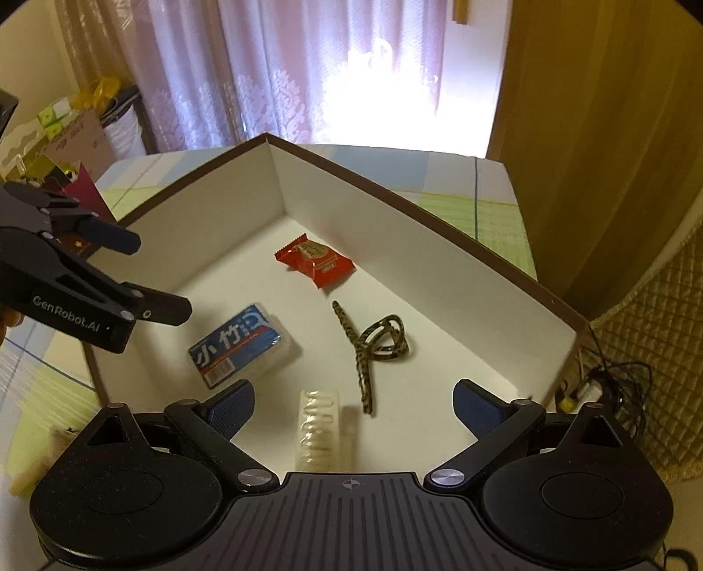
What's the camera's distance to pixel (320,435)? 20.4 cm
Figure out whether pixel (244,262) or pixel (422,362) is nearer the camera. Pixel (422,362)
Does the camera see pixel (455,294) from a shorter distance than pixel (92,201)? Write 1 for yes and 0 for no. 1
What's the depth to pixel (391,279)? 31.0 cm
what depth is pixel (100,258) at 24.6 cm
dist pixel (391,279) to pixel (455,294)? 7.6 cm
